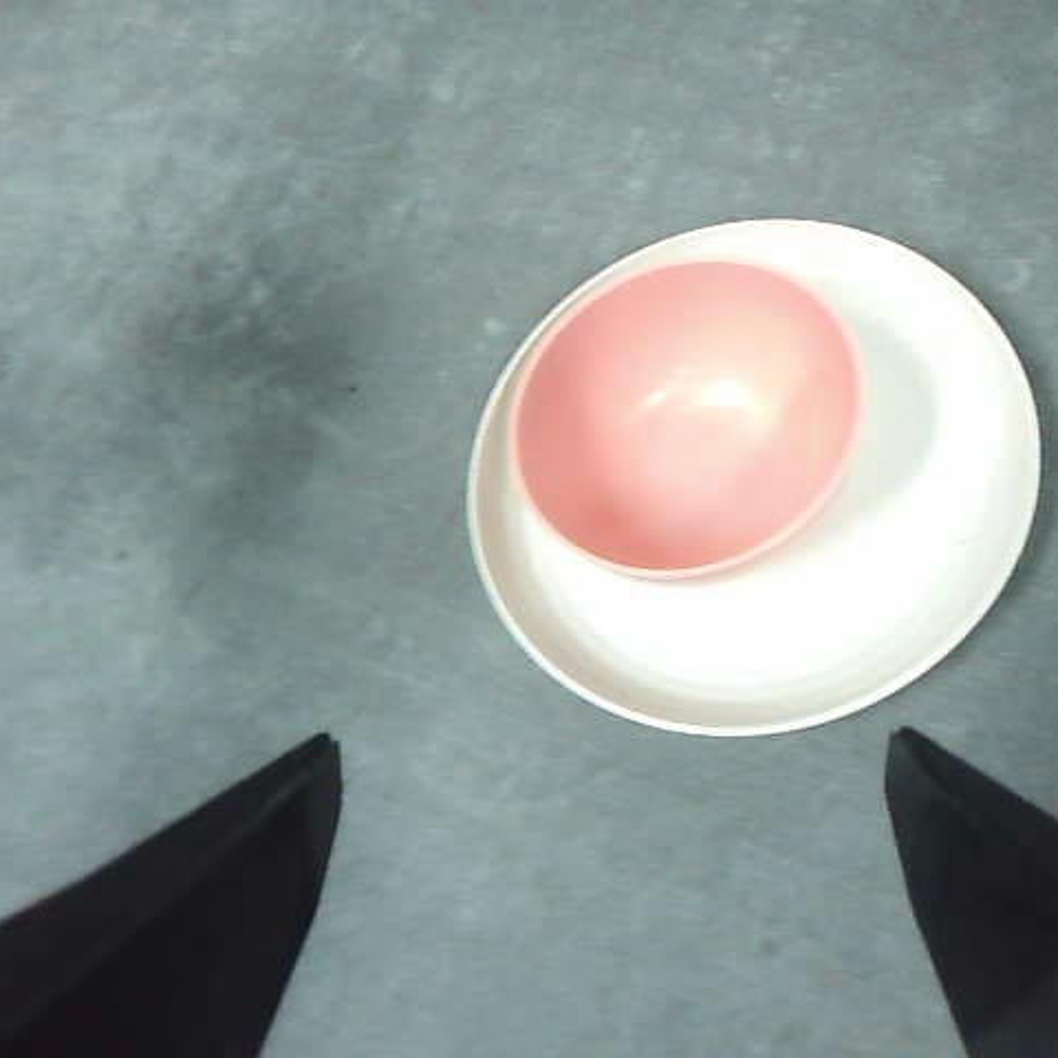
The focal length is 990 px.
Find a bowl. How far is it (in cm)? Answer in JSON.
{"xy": [684, 415], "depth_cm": 40.0}
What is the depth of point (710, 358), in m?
0.392
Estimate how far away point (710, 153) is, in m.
0.445
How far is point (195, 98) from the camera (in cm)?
54.9
